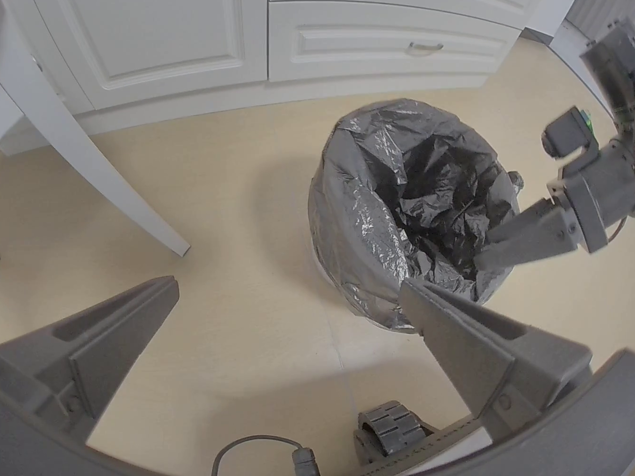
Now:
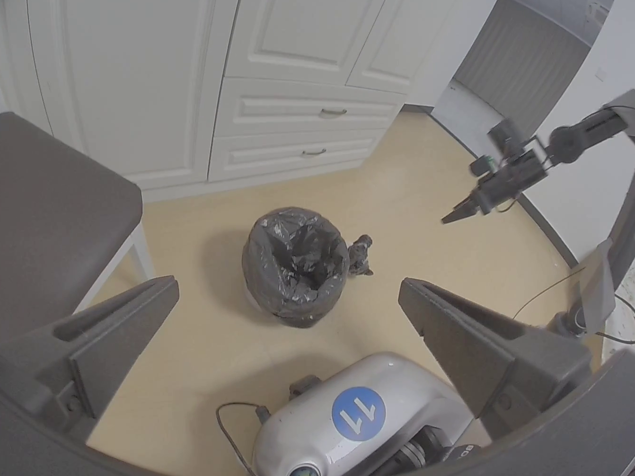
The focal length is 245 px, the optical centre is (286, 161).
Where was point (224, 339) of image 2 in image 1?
[270, 323]
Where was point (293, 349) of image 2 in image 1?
[377, 351]
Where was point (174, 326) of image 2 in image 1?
[197, 291]
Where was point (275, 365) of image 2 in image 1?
[344, 373]
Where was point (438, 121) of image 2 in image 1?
[560, 57]
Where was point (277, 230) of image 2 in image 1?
[379, 142]
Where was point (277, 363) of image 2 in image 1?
[348, 371]
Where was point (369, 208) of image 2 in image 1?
[498, 142]
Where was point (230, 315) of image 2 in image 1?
[285, 285]
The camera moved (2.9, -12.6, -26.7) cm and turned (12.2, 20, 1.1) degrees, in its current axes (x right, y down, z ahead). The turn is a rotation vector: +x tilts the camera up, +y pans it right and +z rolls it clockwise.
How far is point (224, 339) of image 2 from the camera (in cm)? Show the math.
In image 1: (270, 323)
Lens distortion: too large to triangulate
Estimated depth ≈ 52.0 cm
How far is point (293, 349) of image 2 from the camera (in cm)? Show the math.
In image 1: (377, 351)
Lens distortion: too large to triangulate
Estimated depth ≈ 54.7 cm
